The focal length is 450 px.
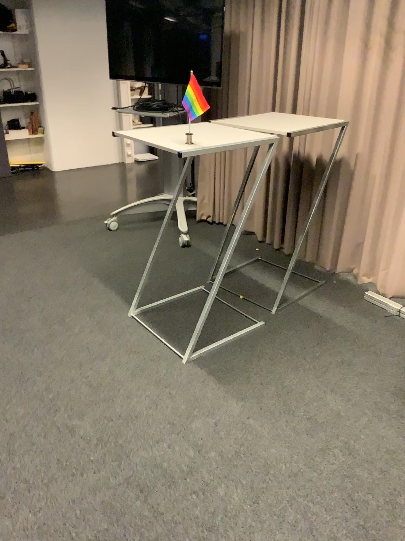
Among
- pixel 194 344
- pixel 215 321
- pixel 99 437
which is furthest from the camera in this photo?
pixel 215 321

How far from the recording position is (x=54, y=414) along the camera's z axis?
2.01 meters

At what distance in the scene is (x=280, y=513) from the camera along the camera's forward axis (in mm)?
1590

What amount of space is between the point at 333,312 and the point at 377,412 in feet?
2.88

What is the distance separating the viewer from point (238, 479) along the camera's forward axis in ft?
5.59

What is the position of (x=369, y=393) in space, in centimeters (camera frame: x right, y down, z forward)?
(80, 61, 215)

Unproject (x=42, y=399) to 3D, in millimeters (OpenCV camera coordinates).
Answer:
(-744, 628, 2098)

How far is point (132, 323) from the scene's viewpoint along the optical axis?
8.82 feet

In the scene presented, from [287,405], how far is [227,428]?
31 centimetres

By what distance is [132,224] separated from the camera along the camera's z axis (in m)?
4.22

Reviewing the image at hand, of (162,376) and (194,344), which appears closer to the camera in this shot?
(162,376)

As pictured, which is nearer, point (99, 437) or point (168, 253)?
point (99, 437)

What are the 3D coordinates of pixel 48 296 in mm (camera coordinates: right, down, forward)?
(-1009, 206, 2963)

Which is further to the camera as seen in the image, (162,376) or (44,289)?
(44,289)

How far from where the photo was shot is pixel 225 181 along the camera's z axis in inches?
156

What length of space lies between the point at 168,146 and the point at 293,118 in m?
1.06

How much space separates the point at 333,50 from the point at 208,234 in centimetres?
180

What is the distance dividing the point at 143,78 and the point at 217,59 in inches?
25.1

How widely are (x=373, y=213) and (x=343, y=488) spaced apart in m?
1.79

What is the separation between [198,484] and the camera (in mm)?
1688

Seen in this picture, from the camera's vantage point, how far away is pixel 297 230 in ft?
9.23

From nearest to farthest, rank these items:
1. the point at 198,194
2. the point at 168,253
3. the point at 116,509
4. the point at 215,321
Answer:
the point at 116,509, the point at 215,321, the point at 168,253, the point at 198,194

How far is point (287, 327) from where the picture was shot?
267 centimetres
